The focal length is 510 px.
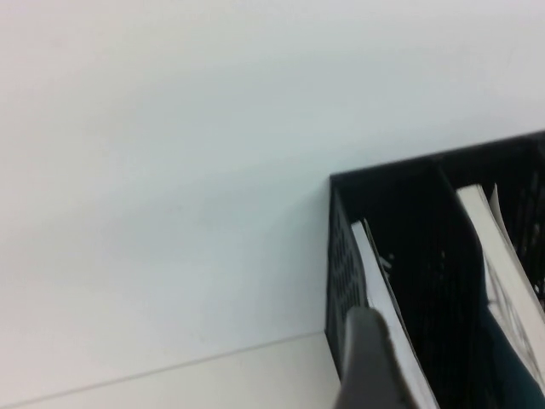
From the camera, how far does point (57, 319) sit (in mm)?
501

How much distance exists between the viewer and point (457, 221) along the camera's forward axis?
1.297 feet

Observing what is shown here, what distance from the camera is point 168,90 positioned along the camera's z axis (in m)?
0.346

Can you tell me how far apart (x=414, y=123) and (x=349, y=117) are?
5.7 cm

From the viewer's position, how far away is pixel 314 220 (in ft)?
1.567

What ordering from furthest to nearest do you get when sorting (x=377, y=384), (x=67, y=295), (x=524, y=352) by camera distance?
(x=67, y=295)
(x=524, y=352)
(x=377, y=384)

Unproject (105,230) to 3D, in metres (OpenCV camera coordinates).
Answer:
(-0.136, 0.016, 0.428)

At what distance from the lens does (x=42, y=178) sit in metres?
0.375

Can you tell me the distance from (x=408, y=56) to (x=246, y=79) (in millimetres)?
117

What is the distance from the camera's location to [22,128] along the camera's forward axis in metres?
0.343

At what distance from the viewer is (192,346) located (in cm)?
59.9

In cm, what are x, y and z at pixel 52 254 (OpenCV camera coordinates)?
(-18.1, 3.6, 43.3)

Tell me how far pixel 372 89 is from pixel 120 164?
0.638 ft

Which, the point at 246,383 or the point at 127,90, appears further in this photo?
the point at 246,383

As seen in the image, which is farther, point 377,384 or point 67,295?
point 67,295

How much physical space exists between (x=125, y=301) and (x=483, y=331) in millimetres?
323

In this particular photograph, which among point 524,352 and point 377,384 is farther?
point 524,352

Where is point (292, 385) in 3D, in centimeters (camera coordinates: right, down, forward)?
(2.7, 20.5, 60.7)

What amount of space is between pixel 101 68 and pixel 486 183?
1.096ft

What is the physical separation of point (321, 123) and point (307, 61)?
5.6 cm

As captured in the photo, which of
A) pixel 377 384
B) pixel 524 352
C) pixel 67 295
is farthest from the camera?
pixel 67 295

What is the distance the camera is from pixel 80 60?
0.319 metres

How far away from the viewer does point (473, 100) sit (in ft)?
1.338
